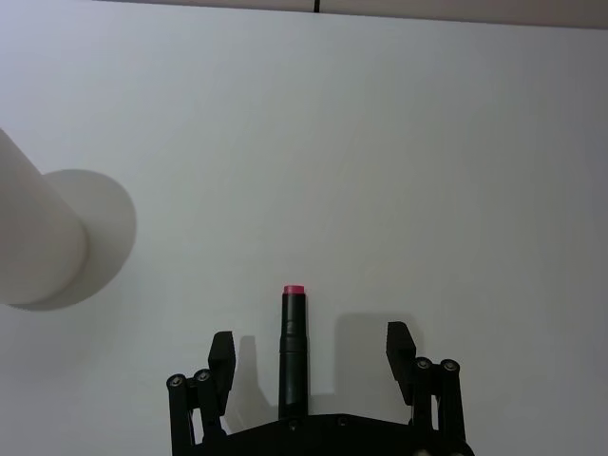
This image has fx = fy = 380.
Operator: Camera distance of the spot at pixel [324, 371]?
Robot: 20.5 cm
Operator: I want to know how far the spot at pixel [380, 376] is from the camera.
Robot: 20.6 cm
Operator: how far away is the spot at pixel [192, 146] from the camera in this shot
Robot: 25.1 cm
